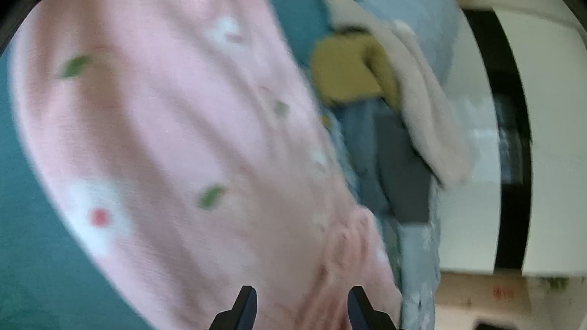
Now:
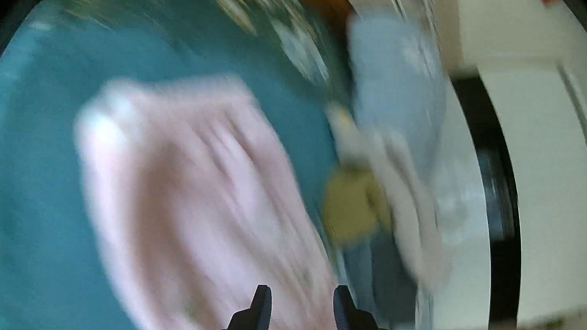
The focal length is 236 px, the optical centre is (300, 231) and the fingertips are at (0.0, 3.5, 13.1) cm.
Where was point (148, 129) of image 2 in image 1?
out of view
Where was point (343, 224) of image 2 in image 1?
[336, 81]
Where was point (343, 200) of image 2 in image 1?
[336, 54]
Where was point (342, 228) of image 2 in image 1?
[336, 87]
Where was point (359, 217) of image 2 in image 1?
[357, 76]
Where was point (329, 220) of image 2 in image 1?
[319, 75]
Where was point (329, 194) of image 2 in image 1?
[320, 49]
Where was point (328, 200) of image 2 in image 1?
[318, 54]
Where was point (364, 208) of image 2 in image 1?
[364, 68]
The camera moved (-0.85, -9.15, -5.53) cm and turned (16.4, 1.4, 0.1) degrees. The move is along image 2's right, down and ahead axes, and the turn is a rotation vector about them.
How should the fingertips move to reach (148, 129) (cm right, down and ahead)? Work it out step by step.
Same point in image 1: out of view, so can't triangulate
Depth ≈ 14.4 cm
Right of the camera ≈ -11.9 cm
Down from the camera ≈ -8.0 cm
From the fingertips = (right, down, depth) - fingertips = (-11.9, -8.0, 14.4) - (0.0, 3.5, 13.1) = (-11.9, -11.5, 1.3) cm
Between the fingers? no
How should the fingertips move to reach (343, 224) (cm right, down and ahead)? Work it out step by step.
Same point in image 1: (336, 81)
Lens distortion: too large to triangulate
Depth ≈ 35.2 cm
Right of the camera = (x - centre x) × depth / focal length = (343 - 300) × 35.2 / 236 = 6.4 cm
Down from the camera = (y - centre y) × depth / focal length = (224 - 231) × 35.2 / 236 = -1.0 cm
From the fingertips = (right, down, depth) - fingertips = (6.4, -1.0, 35.2) - (0.0, 3.5, 13.1) = (6.4, -4.5, 22.1) cm
Between the fingers? no
